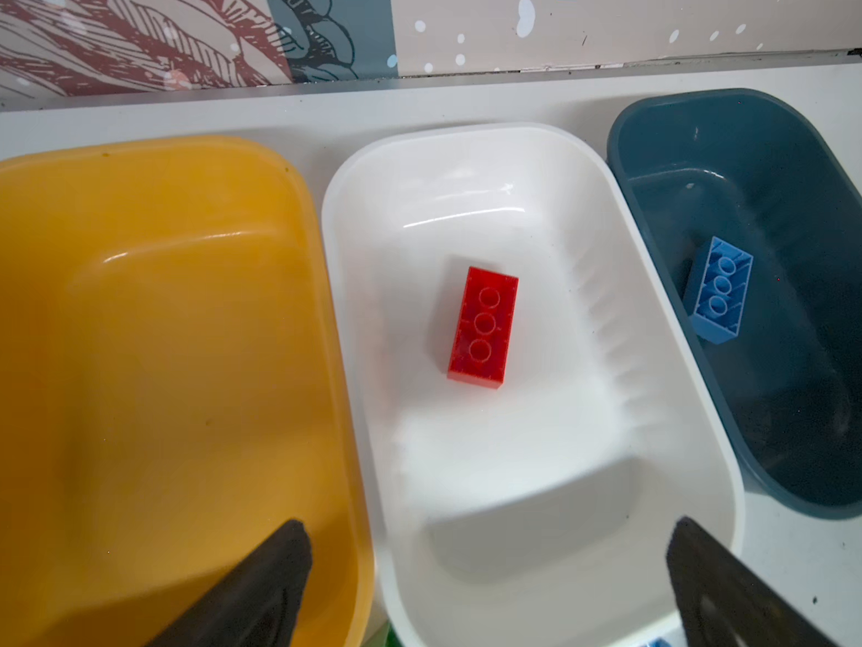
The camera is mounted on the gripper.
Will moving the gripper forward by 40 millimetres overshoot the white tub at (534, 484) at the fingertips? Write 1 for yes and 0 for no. 0
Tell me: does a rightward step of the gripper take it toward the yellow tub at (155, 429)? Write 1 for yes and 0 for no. 0
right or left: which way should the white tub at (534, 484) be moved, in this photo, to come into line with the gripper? left
